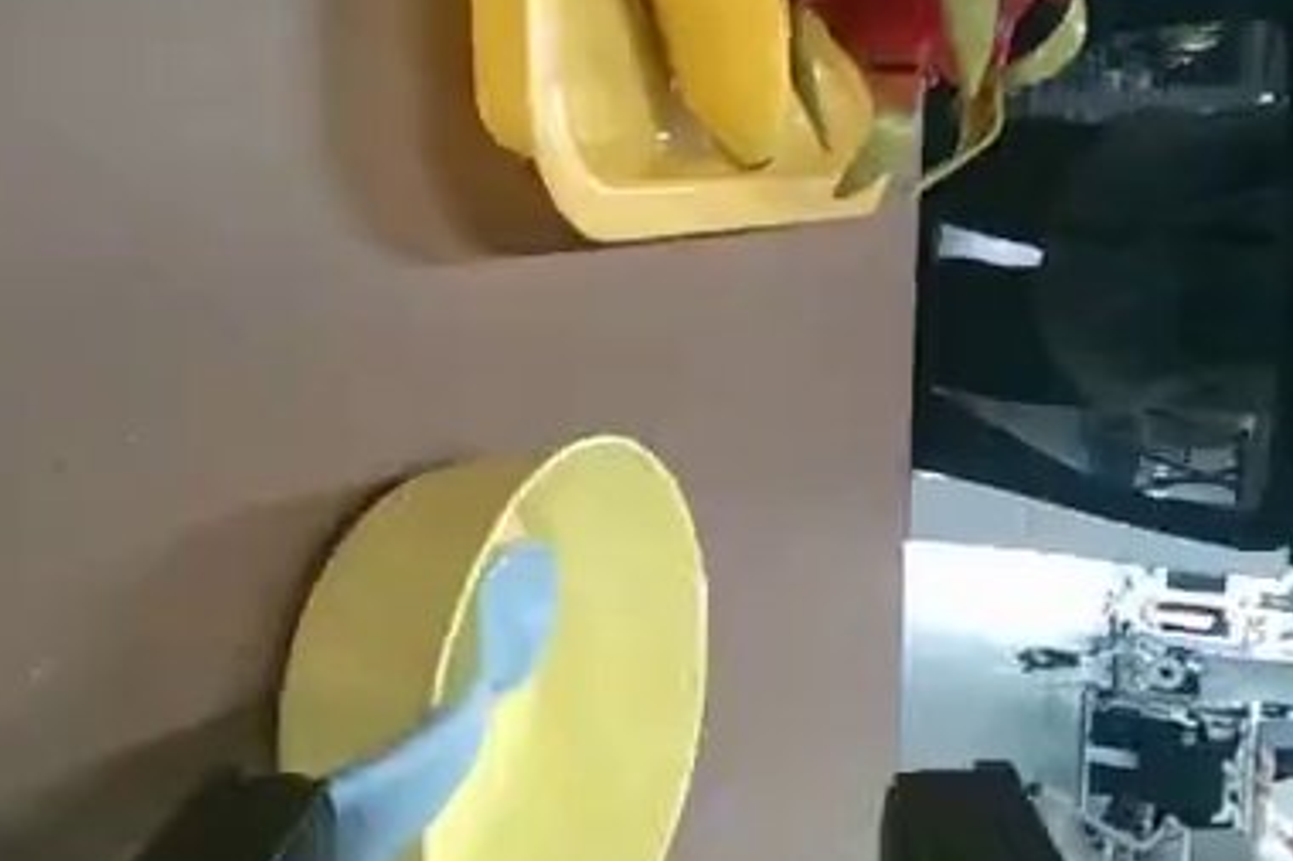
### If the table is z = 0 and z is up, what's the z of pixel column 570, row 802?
Around 28 mm.

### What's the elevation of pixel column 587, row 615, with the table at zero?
Around 25 mm.

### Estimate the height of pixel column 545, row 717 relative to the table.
Around 18 mm.

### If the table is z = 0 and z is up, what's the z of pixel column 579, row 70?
Around 0 mm.

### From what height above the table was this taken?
Around 181 mm.

